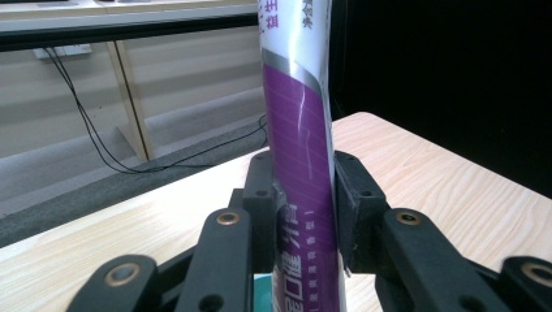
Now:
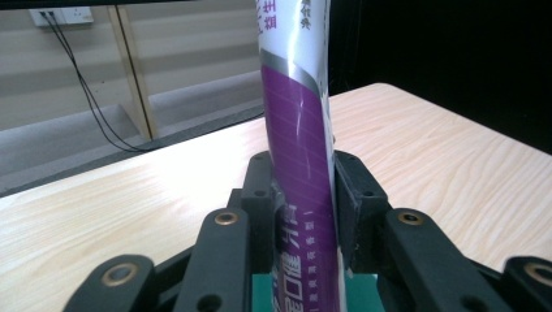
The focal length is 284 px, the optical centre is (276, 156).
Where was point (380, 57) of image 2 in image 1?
[366, 77]
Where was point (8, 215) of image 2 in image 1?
[33, 255]
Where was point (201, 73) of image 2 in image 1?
[195, 95]
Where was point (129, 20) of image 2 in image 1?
[125, 48]
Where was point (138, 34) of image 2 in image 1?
[134, 61]
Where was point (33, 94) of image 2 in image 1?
[33, 122]
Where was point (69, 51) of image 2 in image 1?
[68, 80]
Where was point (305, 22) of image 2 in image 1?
moved
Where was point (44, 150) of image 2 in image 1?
[42, 174]
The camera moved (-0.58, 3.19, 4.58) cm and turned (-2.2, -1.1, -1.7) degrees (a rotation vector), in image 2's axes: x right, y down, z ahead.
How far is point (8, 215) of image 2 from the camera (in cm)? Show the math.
Match in image 1: (33, 255)
Lens distortion: small
Without the rotation = (33, 255) rotated by (2.2, 1.1, 1.7) degrees = (43, 235)
Shift in x = 43 - 8 = 35 px
Pixels from centre = 43 - 276 = -233 px
Depth = (focal length · move right - pixels from centre · move ahead) / shift = (284 · (-0.58) - (-233) · 4.58) / 35 = (-164.72 - (-1067.14)) / 35 = 902.42 / 35 = 25.8 cm
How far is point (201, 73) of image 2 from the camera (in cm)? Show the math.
Match in image 1: (195, 95)
Lens distortion: small
Without the rotation = (195, 95) rotated by (2.2, 1.1, 1.7) degrees = (202, 82)
Shift in y = 82 - 73 = 9 px, too small to triangulate
Estimated depth ≈ 144.5 cm
